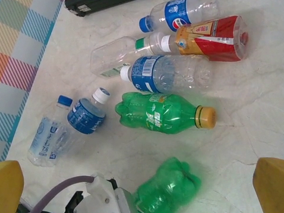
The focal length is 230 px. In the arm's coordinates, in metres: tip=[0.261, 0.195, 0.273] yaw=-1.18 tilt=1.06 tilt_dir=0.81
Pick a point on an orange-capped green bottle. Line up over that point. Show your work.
Orange-capped green bottle: pixel (163, 113)
Going straight down, the gripper lands at: (264, 189)
Gap right in the picture ~ -0.099 m
Gap up in the picture ~ 0.103 m
Picture right, in the arm's axes = (cos(yaw), sin(yaw)) = (cos(-1.18), sin(-1.18)) = (0.381, -0.925)
Picture up, in the arm's axes = (-sin(yaw), cos(yaw)) = (0.925, 0.381)
Move = gap right * picture right + gap up * picture up = -0.099 * (0.381, -0.925) + 0.103 * (0.925, 0.381) = (0.058, 0.131) m
Goal = tip + move = (0.261, 0.195) + (0.058, 0.131) = (0.319, 0.326) m
Distance to move = sqrt(0.058**2 + 0.131**2) = 0.143 m
Lined up before moving (within 0.02 m)? 0.143 >= 0.02, so no
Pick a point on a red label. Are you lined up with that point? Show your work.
Red label: pixel (211, 39)
Going straight down, the gripper lands at: (264, 189)
Gap right in the picture ~ -0.012 m
Gap up in the picture ~ 0.191 m
Picture right, in the arm's axes = (cos(yaw), sin(yaw)) = (cos(-1.18), sin(-1.18)) = (0.381, -0.925)
Picture up, in the arm's axes = (-sin(yaw), cos(yaw)) = (0.925, 0.381)
Move = gap right * picture right + gap up * picture up = -0.012 * (0.381, -0.925) + 0.191 * (0.925, 0.381) = (0.172, 0.084) m
Goal = tip + move = (0.261, 0.195) + (0.172, 0.084) = (0.433, 0.279) m
Distance to move = sqrt(0.172**2 + 0.084**2) = 0.191 m
Lined up (within 0.02 m)? 0.191 >= 0.02, so no
